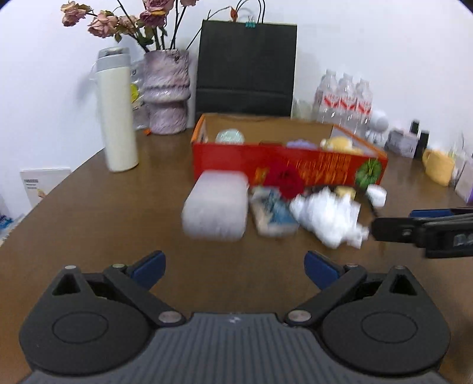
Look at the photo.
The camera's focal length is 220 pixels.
Measured across, the white tissue pack comes to 2.6 inches.
Comparing the red cardboard box and the crumpled white bag at <327, 217>, the smaller distance from the camera belongs to the crumpled white bag.
For the black paper bag at <246, 68> versus the cream flask, the deeper object is the black paper bag.
Measured in 3D, the distance from the small blue packet at <273, 211> to the crumpled white bag at <327, 217> is 2.5 inches.
